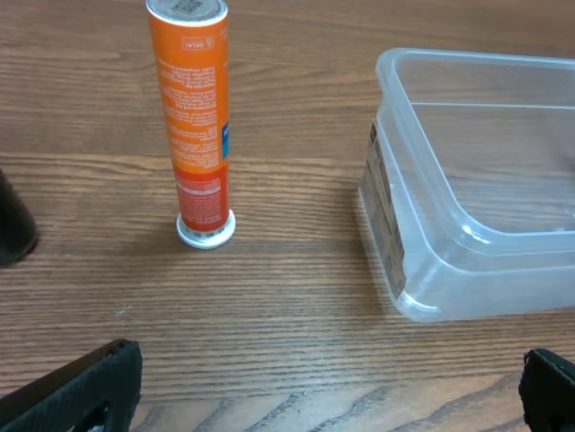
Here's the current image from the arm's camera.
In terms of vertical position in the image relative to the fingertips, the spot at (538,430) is further down.
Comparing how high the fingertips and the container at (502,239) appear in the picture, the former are lower.
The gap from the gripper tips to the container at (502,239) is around 3.8 in.
